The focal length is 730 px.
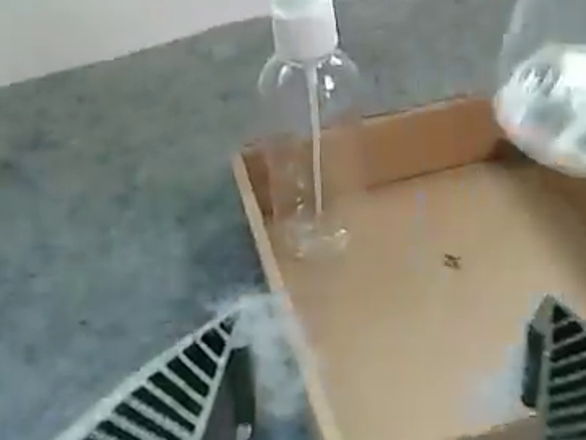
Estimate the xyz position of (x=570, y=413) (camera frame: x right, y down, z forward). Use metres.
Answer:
(0.036, 0.025, 0.096)

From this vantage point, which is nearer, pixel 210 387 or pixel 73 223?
pixel 210 387

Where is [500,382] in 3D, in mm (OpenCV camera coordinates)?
(78, 61, 276)

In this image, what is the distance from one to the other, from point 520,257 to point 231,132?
0.535ft

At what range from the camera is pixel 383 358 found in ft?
0.941

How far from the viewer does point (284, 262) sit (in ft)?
1.066

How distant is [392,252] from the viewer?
1.063ft

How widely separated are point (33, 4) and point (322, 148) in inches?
8.95

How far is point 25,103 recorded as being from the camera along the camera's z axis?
424mm

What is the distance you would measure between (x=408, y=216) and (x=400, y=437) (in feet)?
0.360

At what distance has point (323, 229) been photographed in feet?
1.035

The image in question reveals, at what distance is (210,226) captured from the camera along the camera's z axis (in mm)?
344

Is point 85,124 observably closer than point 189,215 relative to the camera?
No

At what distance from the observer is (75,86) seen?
17.01 inches

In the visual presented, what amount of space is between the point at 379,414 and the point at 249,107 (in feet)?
0.648

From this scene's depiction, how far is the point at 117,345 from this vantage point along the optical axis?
0.301 meters

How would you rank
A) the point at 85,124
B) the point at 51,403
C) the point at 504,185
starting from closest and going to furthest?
the point at 51,403
the point at 504,185
the point at 85,124

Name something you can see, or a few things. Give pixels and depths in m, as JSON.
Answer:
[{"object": "standing bottle", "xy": [309, 133], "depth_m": 0.277}, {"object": "cardboard box", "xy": [458, 314], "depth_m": 0.299}]
